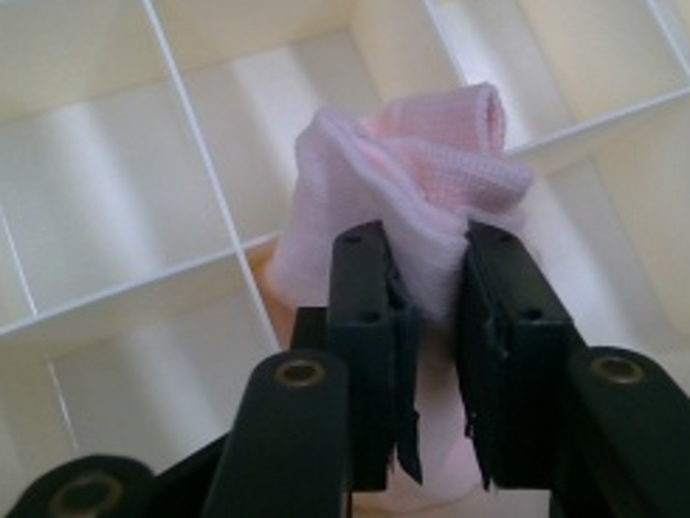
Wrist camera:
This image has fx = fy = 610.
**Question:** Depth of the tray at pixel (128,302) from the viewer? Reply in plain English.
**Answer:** About 12.3 cm.

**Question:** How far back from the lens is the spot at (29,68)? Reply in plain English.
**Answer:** The spot at (29,68) sits about 14.4 cm away.

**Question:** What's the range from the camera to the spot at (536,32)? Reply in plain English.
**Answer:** About 18.8 cm.

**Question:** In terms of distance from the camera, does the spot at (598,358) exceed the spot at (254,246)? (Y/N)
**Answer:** N

